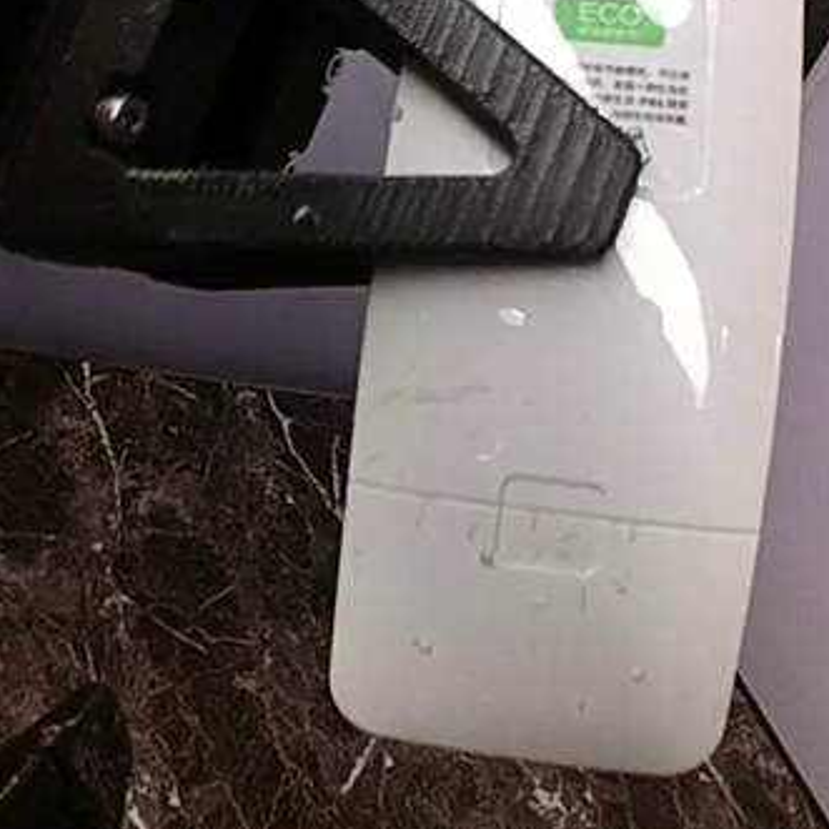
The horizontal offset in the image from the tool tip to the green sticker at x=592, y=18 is 0.5 in right.
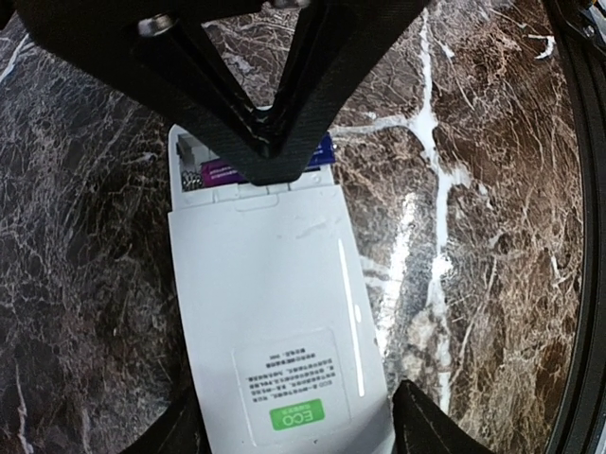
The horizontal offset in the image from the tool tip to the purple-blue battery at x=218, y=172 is 1.0 in left.
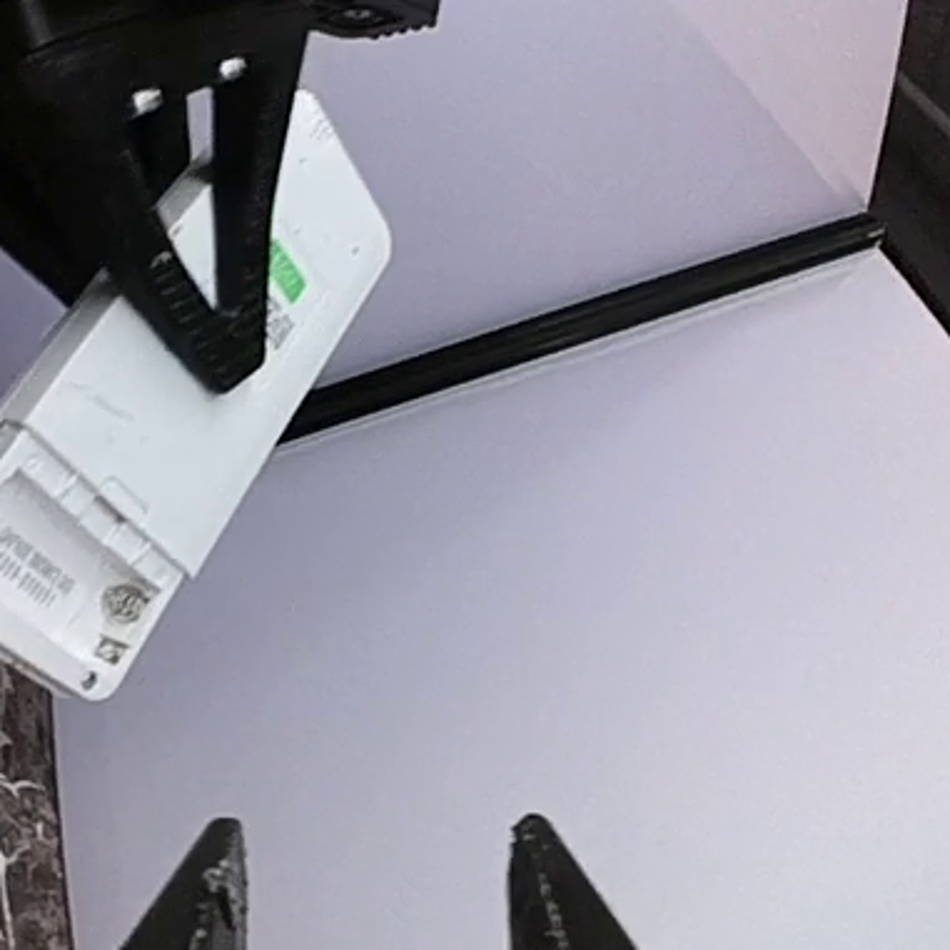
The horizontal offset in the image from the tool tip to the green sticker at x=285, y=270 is 0.8 in left.
